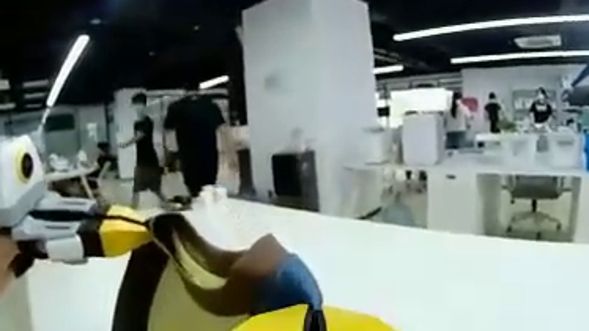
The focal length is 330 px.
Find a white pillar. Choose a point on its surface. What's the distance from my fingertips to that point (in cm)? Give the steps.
Where the fingertips would meet: pixel (344, 298), depth: about 12.8 cm
White pillar: pixel (307, 38), depth: about 303.6 cm
Forward = object depth - fingertip depth = 303.6 - 12.8 = 290.8 cm
Right of the fingertips: about -9.6 cm
Down from the fingertips: about -122.9 cm
Distance = sqrt(forward^2 + right^2 + down^2) = sqrt(290.8^2 + (-9.6)^2 + (-122.9)^2) = 315.8 cm
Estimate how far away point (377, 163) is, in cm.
278.2
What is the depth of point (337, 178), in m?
3.198
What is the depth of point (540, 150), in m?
2.004
